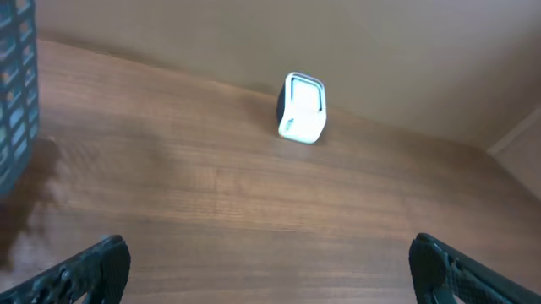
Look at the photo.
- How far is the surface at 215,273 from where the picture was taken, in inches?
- About 12.1 inches
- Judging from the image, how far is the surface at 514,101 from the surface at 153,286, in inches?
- About 41.8 inches
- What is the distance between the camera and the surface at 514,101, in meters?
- About 0.827 meters
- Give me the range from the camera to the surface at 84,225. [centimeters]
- About 29.3 centimeters
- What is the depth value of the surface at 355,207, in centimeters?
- About 47.8 centimeters
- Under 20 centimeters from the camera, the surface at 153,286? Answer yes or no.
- No
